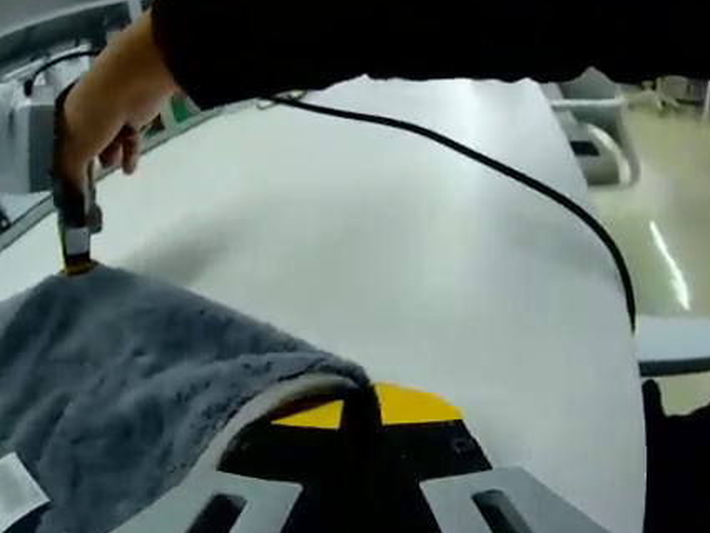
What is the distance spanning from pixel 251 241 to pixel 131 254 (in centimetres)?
16.0

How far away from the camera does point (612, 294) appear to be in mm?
136

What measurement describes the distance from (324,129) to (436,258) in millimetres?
415

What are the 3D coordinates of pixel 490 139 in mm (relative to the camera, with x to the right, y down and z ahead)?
(141, -129, 332)

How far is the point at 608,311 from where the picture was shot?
5.10 inches

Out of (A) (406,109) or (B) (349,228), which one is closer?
(B) (349,228)

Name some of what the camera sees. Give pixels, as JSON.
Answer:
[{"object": "black cable", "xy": [518, 177]}]

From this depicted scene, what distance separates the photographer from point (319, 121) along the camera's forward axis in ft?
2.00

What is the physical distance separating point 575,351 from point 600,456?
0.05 m

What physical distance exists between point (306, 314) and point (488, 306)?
0.304 feet

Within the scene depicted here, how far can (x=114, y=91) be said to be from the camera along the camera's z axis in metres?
0.14

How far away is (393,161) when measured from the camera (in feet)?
1.12

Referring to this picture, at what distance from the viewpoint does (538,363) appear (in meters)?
0.12

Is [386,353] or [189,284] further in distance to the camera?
[189,284]

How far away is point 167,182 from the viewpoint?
541mm

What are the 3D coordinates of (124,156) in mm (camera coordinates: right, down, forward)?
(-176, -79, 218)

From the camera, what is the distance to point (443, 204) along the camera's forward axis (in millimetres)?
244

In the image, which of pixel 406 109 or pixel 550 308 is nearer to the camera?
pixel 550 308
